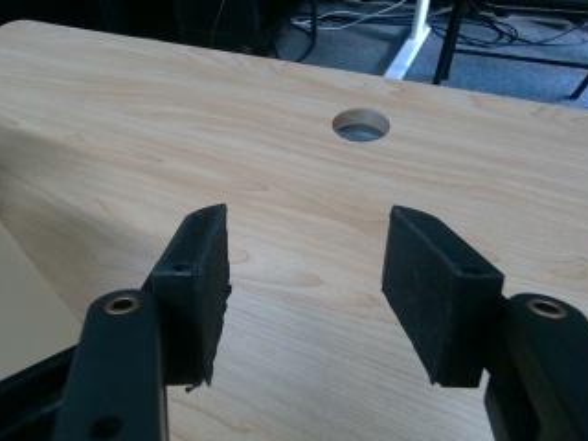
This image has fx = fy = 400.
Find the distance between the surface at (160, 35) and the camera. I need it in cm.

150.7 centimeters

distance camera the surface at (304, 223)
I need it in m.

0.282 meters

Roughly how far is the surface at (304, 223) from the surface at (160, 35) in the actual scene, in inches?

59.5 inches

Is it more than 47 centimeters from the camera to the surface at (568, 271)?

nope

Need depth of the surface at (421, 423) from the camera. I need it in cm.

19.6 centimeters

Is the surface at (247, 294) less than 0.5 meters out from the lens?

yep

